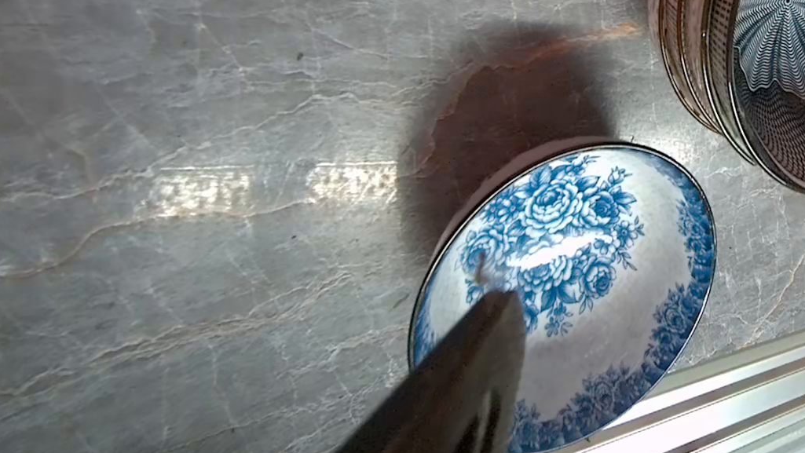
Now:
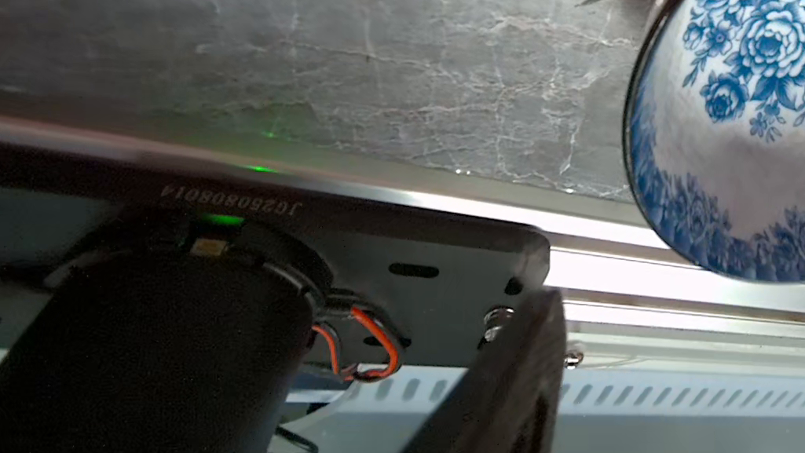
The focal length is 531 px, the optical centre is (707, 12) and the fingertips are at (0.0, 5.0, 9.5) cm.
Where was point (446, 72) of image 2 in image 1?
[301, 408]
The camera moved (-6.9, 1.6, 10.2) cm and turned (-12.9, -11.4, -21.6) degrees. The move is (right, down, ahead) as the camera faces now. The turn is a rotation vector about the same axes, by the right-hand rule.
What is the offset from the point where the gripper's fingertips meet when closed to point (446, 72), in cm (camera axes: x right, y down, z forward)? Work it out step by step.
Match in image 1: (301, 408)
Lens distortion: small, but non-square pixels can throw off triangulation
Depth by eye ≈ 15.6 cm
Right of the camera ≈ -7.7 cm
Down from the camera ≈ 1.6 cm
From the fingertips = (right, down, depth) − fingertips = (-7.7, 1.6, 15.6) − (0.0, 5.0, 9.5) = (-7.7, -3.4, 6.1) cm
Would closing now pinch that exact spot? no
